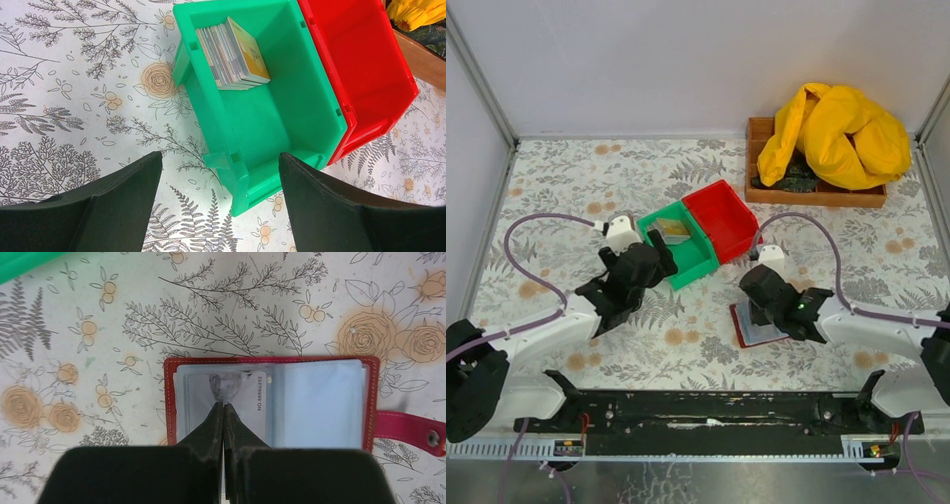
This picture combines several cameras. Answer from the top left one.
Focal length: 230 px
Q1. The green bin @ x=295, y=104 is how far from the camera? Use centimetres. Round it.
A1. approx. 25 cm

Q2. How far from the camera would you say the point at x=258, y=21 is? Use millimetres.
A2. approx. 225 mm

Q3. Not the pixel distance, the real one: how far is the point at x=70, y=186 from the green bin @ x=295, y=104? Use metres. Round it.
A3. approx. 0.23 m

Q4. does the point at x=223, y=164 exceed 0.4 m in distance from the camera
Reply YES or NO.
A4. NO

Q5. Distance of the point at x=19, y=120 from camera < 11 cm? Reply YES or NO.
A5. NO

